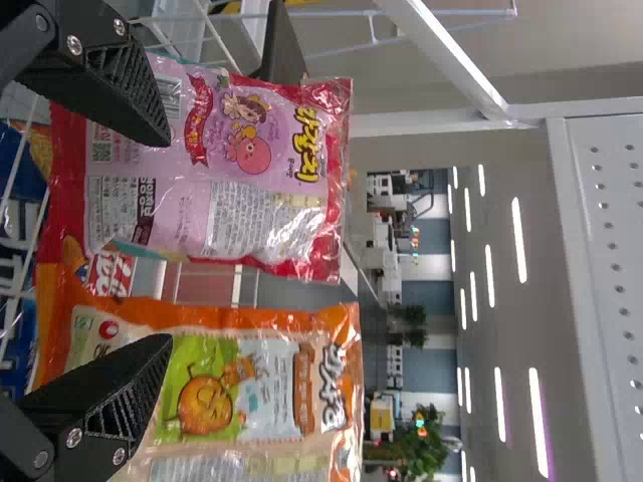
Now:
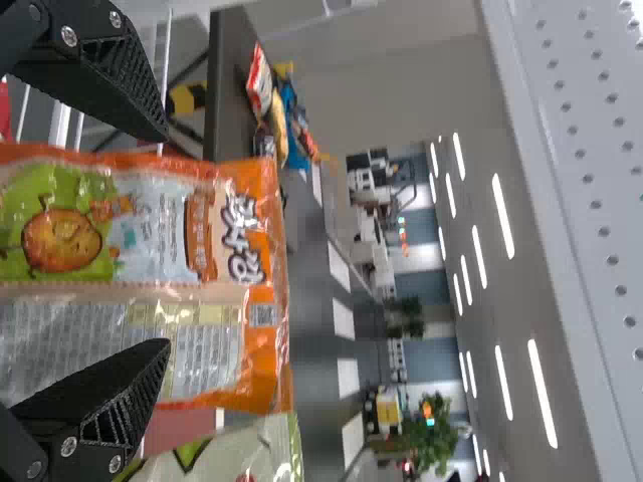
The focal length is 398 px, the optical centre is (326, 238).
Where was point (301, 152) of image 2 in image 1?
hidden
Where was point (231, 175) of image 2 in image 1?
[325, 324]
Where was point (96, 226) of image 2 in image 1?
[227, 390]
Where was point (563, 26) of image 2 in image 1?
[629, 231]
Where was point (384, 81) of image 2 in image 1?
[420, 108]
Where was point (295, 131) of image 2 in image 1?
hidden
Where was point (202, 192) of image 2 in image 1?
[305, 349]
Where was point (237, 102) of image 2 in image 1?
hidden
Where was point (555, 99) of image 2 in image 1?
[615, 302]
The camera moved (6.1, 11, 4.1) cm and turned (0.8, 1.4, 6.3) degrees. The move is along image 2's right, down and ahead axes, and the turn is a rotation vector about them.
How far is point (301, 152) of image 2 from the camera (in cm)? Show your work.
Match in image 1: hidden, so can't triangulate
Depth ~ 156.6 cm
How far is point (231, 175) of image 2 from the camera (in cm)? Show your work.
Match in image 1: (325, 324)
Lens distortion: small
Without the rotation = (325, 324) rotated by (-0.8, -1.4, -6.3) degrees = (325, 330)
Disparity in y = 330 - 175 = 155 px
Pixels from centre = 330 - 238 = 92 px
Depth = (focal length * move down - pixels from centre * move ahead) / disparity = (398 * 11 - 92 * 4.1) / 155 = (4378 - 377.2) / 155 = 4000.8 / 155 = 25.8 cm
